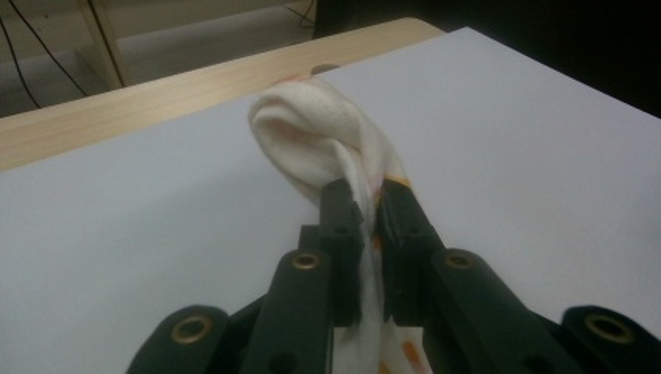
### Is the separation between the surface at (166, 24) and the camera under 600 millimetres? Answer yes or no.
no

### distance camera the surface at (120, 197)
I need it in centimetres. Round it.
23 centimetres

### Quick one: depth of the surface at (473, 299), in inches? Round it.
2 inches

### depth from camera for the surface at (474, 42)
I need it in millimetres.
468 millimetres

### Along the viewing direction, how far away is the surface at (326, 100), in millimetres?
90 millimetres

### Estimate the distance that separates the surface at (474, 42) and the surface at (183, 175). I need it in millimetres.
424 millimetres

